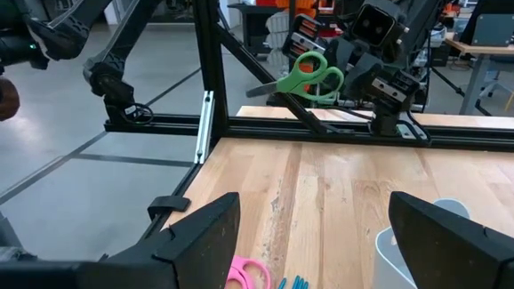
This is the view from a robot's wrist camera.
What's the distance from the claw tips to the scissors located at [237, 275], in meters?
0.271 m, roughly.
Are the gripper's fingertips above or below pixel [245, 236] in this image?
In the image, the gripper's fingertips are above pixel [245, 236].
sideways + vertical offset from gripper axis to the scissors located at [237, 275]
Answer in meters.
Move 0.069 m left and 0.198 m down.
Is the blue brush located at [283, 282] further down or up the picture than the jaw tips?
In the picture, the blue brush located at [283, 282] appears further down.
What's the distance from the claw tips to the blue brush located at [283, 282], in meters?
0.263 m, roughly.
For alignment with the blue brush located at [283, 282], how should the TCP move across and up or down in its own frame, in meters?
Move 0.015 m left and 0.203 m down.
